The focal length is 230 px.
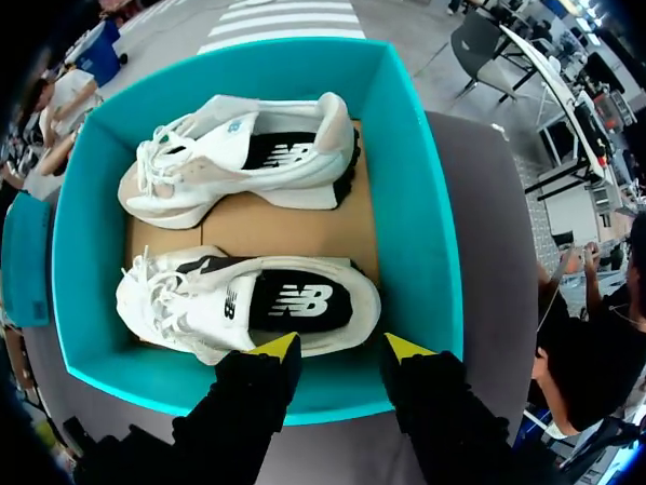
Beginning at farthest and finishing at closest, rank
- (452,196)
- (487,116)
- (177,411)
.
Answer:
(487,116) > (452,196) > (177,411)

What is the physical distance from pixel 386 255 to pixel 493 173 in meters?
0.267

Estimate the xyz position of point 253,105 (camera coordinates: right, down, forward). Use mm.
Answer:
(-66, -125, 174)

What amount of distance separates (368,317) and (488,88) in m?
2.493

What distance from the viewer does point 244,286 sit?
14.3 cm

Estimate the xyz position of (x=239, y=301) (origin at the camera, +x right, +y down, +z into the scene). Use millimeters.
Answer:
(-55, 38, 138)

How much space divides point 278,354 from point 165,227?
9.18 inches

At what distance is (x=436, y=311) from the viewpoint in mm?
135

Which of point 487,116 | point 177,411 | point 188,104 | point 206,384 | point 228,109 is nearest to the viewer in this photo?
point 177,411

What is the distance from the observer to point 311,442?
21.6cm

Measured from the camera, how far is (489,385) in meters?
0.237

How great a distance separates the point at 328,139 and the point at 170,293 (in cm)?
17.4

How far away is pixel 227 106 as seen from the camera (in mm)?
161

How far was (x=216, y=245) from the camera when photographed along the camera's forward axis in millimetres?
247

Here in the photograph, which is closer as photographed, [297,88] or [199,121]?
[199,121]

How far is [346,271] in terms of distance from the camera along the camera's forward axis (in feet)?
0.492

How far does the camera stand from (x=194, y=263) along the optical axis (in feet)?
0.612

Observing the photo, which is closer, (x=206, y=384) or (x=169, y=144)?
(x=206, y=384)

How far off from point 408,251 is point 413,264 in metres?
0.012

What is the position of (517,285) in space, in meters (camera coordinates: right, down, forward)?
(0.315, 0.068, 0.265)

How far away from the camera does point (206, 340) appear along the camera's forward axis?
0.139 m

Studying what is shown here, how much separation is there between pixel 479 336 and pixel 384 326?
15.8cm
